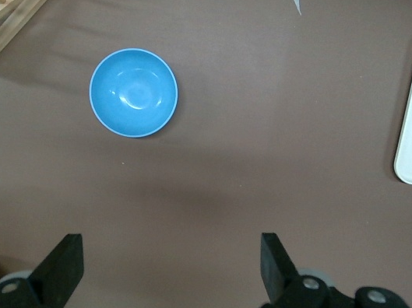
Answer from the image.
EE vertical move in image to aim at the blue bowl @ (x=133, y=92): Up
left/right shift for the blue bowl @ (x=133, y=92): 3.4 inches left
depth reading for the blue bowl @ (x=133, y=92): 19.7 inches
